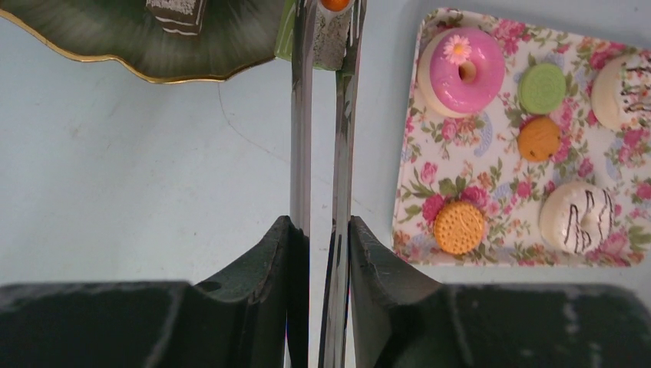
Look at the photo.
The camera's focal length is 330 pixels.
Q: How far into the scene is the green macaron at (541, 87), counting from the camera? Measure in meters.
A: ~0.294 m
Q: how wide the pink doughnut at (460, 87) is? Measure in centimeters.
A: ~6.8 cm
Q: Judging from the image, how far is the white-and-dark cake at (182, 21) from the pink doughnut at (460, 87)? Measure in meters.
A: ~0.198 m
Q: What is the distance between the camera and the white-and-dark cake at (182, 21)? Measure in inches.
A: ~7.7 in
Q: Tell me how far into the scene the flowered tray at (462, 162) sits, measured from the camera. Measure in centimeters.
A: ~29.7 cm
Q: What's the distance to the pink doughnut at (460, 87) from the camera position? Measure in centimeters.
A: ~25.2 cm
